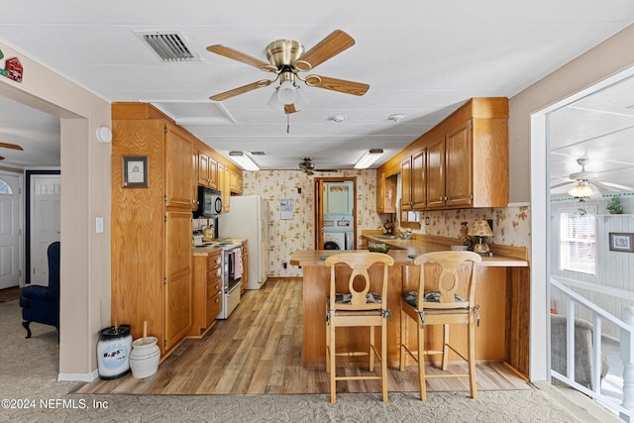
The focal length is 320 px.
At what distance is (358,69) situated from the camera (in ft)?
7.23

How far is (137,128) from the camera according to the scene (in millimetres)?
2812

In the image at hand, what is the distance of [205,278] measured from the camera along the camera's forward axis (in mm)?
3525

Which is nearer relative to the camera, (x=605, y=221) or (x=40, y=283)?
(x=605, y=221)

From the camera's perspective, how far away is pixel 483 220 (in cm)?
295

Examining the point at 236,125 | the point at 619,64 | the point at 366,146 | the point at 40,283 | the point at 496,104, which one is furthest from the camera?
the point at 40,283

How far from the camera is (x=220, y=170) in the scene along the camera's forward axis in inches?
192

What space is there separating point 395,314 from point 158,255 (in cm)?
216

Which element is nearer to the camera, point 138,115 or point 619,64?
point 619,64

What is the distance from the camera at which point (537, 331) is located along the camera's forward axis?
2.50 meters

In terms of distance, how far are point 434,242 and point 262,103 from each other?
307 centimetres

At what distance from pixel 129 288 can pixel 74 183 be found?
978 millimetres

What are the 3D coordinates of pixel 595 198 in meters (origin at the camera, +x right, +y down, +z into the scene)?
(3.05, -0.14, 3.48)

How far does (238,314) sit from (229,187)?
2.14 m

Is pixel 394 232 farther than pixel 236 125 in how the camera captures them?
Yes

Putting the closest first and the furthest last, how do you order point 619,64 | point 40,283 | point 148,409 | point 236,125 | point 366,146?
point 619,64 → point 148,409 → point 236,125 → point 366,146 → point 40,283

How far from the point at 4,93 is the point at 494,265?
145 inches

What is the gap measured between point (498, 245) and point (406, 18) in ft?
7.23

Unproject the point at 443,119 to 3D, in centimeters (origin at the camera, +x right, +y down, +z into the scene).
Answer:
(131, -96, 330)

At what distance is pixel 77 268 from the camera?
2.56m

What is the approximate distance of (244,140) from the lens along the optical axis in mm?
4102

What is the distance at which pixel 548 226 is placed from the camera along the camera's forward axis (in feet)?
8.10

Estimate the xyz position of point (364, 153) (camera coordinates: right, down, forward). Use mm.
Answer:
(741, -920, 5012)
